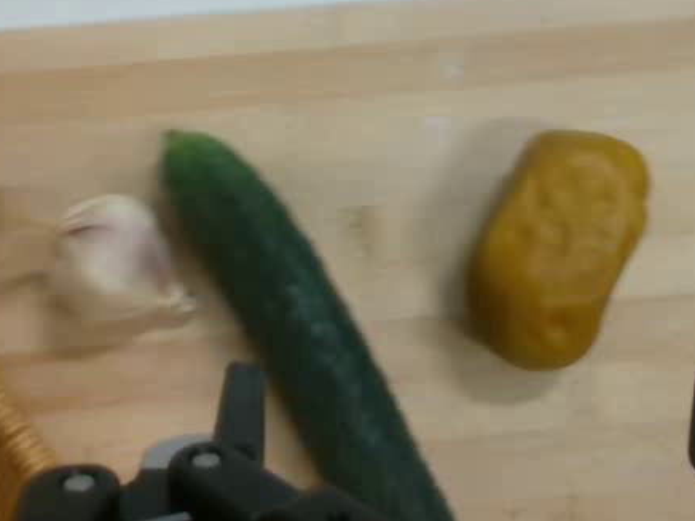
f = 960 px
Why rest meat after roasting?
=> Resting lets the juices redistribute so the meat stays moist when sliced.
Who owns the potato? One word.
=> Unknown
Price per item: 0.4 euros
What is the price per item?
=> 0.4 euros
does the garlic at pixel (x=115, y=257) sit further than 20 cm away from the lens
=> yes
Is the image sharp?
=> No, it's somewhat blurry.
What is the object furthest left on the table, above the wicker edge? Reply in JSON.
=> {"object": "garlic bulb"}
